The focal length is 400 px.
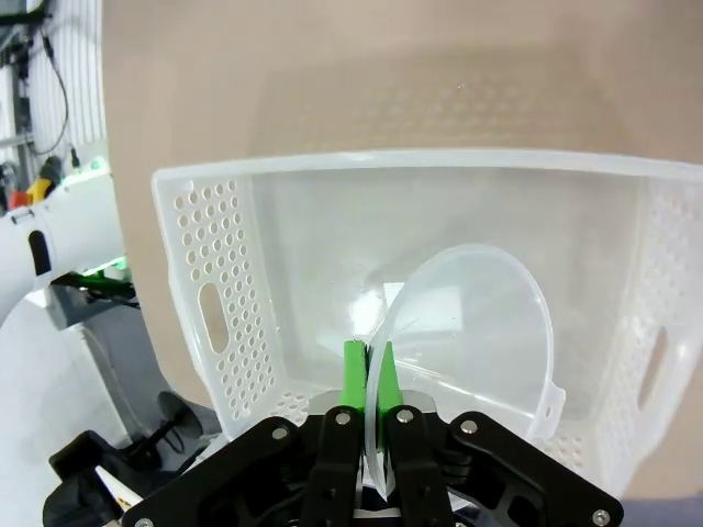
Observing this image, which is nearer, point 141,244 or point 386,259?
point 386,259

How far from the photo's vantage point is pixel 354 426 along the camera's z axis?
0.100m

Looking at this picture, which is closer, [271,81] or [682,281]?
[682,281]

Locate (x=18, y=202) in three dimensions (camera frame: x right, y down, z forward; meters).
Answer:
(-0.622, -0.129, 0.542)

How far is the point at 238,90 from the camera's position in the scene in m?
0.250

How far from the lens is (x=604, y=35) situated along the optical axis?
154 millimetres

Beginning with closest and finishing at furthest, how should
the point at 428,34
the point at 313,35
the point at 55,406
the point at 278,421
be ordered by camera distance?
the point at 278,421, the point at 428,34, the point at 313,35, the point at 55,406

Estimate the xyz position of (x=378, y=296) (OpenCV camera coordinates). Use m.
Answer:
(0.016, 0.017, 0.269)

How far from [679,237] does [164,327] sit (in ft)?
1.413

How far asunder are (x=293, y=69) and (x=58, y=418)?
9.000ft

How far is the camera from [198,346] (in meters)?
0.252

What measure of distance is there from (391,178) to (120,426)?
2987 millimetres

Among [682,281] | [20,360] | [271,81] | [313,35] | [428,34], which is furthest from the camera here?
[20,360]

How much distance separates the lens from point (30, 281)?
1.252ft

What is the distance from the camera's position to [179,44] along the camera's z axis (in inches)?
9.97

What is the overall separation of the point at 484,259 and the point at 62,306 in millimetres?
1926

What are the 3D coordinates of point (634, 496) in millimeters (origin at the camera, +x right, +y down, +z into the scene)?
(249, 200, 251)

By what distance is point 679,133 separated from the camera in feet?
0.511

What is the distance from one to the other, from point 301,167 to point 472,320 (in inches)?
5.83

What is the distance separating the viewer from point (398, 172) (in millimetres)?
231

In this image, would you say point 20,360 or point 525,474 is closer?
point 525,474

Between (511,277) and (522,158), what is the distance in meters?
0.108

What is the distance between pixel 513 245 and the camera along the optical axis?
0.724 feet
